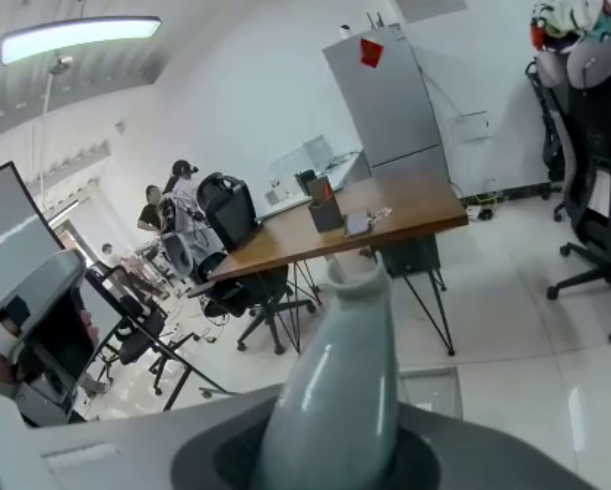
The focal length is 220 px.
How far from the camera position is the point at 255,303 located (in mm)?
1270

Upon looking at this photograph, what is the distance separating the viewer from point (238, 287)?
1277mm

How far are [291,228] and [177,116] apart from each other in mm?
2598

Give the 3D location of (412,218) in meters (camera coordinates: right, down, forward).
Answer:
(0.284, -0.075, 0.554)

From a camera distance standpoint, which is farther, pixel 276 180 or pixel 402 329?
pixel 276 180

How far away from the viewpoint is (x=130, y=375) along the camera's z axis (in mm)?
1972

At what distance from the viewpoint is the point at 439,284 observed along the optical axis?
3.969 feet

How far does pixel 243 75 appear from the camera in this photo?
193.0 centimetres

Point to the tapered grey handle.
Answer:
(336,382)

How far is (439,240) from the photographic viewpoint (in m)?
1.593

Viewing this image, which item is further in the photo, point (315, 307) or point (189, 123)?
point (189, 123)

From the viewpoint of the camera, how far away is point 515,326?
76.2 cm

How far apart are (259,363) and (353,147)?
78.13 inches

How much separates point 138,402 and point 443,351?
255.9cm

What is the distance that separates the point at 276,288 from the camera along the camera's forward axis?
1.374 meters

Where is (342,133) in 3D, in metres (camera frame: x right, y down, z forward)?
(0.335, -1.037, 1.960)

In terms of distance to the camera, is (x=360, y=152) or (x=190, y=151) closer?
(x=360, y=152)

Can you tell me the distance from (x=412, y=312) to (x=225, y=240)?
43.68 inches

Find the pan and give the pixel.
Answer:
(434, 391)
